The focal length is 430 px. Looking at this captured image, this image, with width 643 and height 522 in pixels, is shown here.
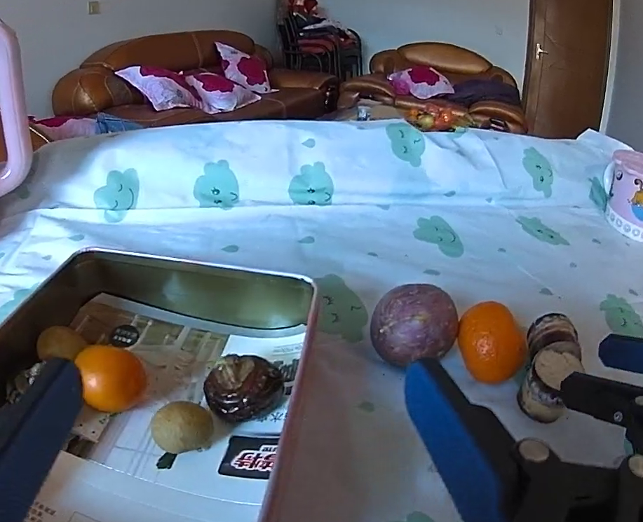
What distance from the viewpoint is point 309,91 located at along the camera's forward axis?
10.320 feet

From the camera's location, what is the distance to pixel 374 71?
144.19 inches

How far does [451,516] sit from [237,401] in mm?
113

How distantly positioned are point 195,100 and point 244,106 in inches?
14.91

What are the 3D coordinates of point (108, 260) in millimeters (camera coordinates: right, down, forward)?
(-131, 0, 241)

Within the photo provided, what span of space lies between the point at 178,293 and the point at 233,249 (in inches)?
3.69

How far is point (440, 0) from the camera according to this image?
11.641 feet

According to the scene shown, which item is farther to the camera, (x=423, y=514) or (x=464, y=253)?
(x=464, y=253)

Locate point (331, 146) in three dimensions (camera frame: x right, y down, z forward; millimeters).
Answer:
(12, -118, 435)

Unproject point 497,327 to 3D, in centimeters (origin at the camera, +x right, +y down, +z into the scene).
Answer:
(9.6, 3.6, 21.7)

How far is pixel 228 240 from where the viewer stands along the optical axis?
0.348 m

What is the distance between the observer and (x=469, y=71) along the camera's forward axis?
340.7 centimetres

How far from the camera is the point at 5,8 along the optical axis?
152.8cm

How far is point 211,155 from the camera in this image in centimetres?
40.5

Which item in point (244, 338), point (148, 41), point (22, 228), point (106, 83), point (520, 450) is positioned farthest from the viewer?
point (148, 41)

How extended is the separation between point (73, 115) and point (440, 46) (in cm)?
316.6

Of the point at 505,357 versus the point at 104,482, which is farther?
the point at 505,357

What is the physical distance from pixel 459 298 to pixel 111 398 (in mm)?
238

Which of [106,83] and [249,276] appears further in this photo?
[106,83]

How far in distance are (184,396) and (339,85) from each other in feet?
12.058

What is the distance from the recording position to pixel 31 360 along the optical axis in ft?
0.633

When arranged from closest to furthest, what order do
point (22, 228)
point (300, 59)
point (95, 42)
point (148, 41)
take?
point (22, 228)
point (95, 42)
point (148, 41)
point (300, 59)

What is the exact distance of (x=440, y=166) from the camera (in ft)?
1.469
